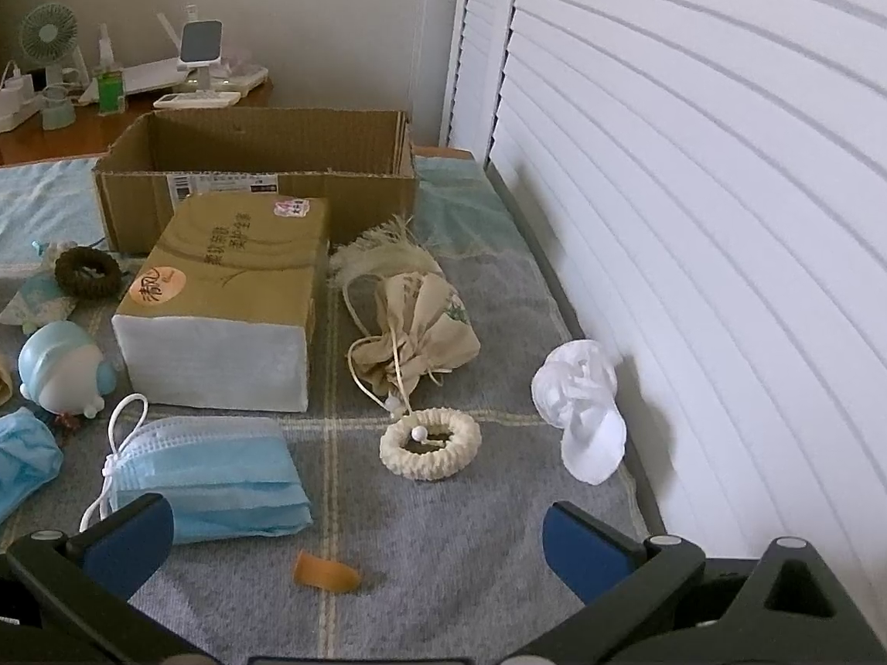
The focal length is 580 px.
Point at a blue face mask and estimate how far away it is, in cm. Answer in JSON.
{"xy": [226, 479], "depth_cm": 22.6}
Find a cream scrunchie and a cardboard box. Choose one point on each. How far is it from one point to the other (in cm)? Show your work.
Cream scrunchie: pixel (463, 441), depth ~ 26.0 cm
Cardboard box: pixel (347, 158), depth ~ 47.2 cm
Difference in the image plane ~ 22.2 cm
Depth difference = 47.2 - 26.0 = 21.2 cm
Straight-line distance = sqrt(difference in the image plane**2 + depth difference**2) = sqrt(22.2**2 + 21.2**2) = 30.7 cm
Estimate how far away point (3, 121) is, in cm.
76.6
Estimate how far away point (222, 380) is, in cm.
27.9
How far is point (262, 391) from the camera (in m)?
0.282
